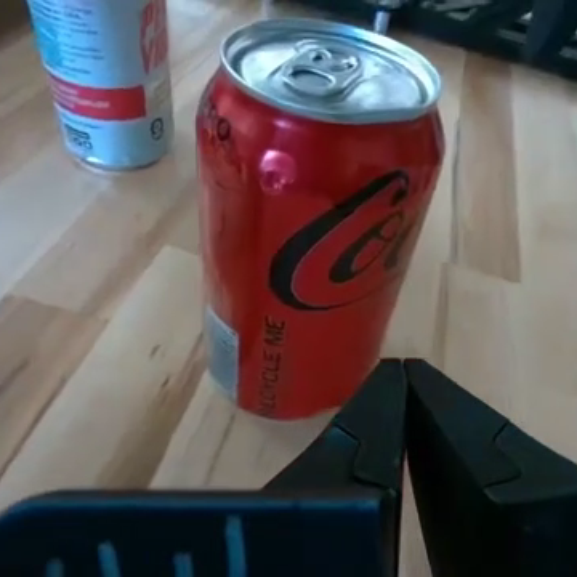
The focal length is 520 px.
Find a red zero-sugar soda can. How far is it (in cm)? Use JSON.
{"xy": [319, 130], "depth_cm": 10.9}
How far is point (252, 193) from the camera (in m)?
0.12
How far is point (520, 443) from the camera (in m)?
0.07
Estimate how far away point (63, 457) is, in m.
0.17
